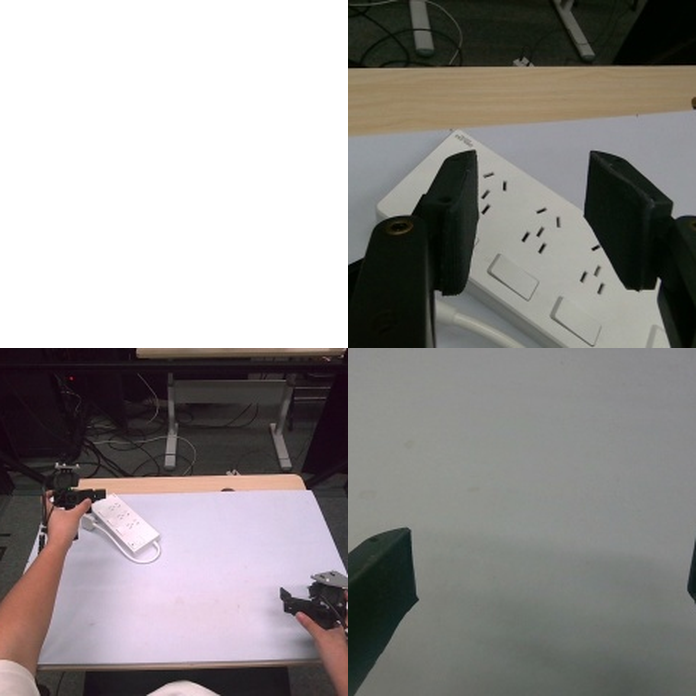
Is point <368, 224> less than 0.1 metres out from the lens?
No.
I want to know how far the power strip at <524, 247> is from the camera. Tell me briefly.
I'd estimate 0.20 metres.
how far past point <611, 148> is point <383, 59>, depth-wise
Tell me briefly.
Point <383, 59> sits 0.81 metres further back.
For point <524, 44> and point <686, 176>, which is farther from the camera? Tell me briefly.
Point <524, 44>, it's more distant.
